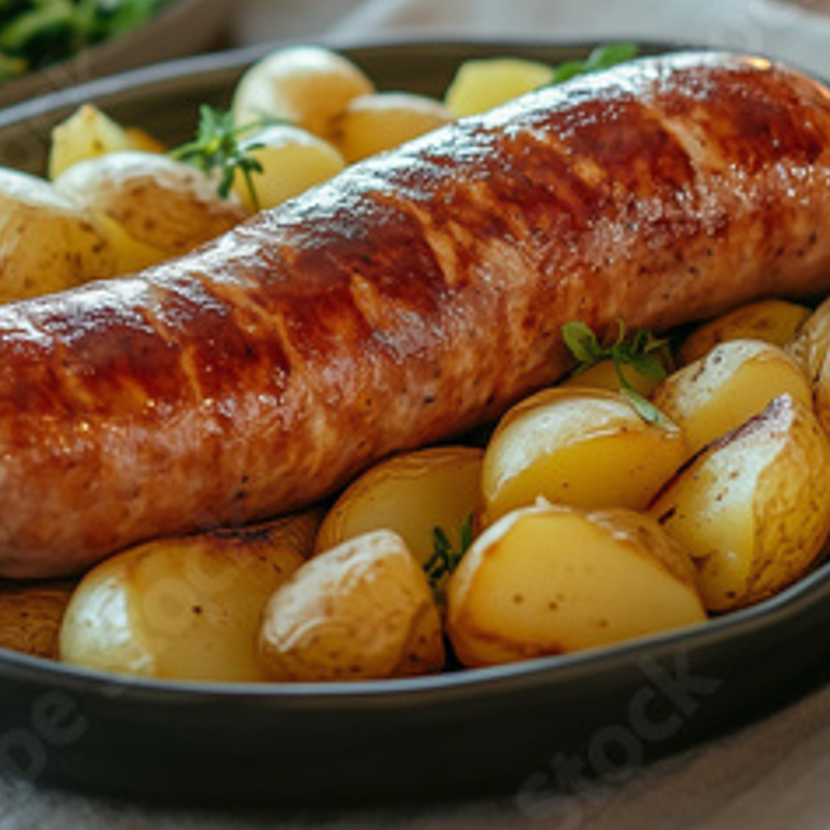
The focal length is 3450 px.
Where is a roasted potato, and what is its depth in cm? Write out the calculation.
Location: (565, 586)
Edge pixels: (450, 604), (691, 569)
Span in pixels = sqrt((691 - 450)^2 + (604 - 569)^2) = 244 px
Real span ≈ 4.6 cm
Distance from the camera = focal length * real span / span in pixels = 3450 * 4.6 / 244 = 65.0 cm
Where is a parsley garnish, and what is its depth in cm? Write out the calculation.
Location: (225, 148)
Edge pixels: (197, 127), (257, 173)
Span in pixels = sqrt((257 - 197)^2 + (173 - 127)^2) = 76 px
Real span ≈ 1.7 cm
Distance from the camera = focal length * real span / span in pixels = 3450 * 1.7 / 76 = 77.2 cm
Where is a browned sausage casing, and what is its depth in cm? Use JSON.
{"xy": [372, 313], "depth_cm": 68.3}
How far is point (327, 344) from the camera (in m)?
0.68
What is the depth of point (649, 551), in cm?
66.2
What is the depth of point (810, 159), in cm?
73.2
